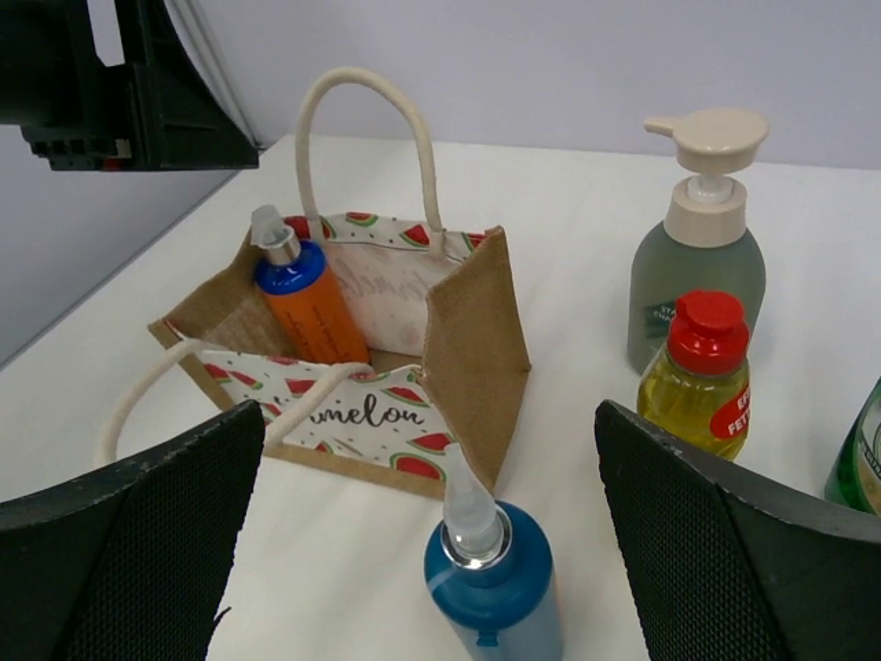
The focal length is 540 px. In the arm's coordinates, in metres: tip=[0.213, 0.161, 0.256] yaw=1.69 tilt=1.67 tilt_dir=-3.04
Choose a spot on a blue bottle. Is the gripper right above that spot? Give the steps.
Blue bottle: pixel (489, 579)
Going straight down, the gripper lands at: (467, 524)
Gap right in the image ≈ 0.003 m
Gap up in the image ≈ -0.008 m
Image right, in the arm's axes = (cos(yaw), sin(yaw)) = (cos(1.69), sin(1.69)) = (-0.119, 0.993)
Image up, in the arm's axes = (-sin(yaw), cos(yaw)) = (-0.993, -0.119)
Move = gap right · image right + gap up · image up = 0.003 · (-0.119, 0.993) + (-0.008) · (-0.993, -0.119) = (0.008, 0.004) m
Target = tip + move = (0.213, 0.161) + (0.008, 0.004) = (0.221, 0.165) m
Length of the move = √(0.008² + 0.004²) = 0.009 m
Lined up (within 0.02 m)? 0.009 < 0.02, so yes
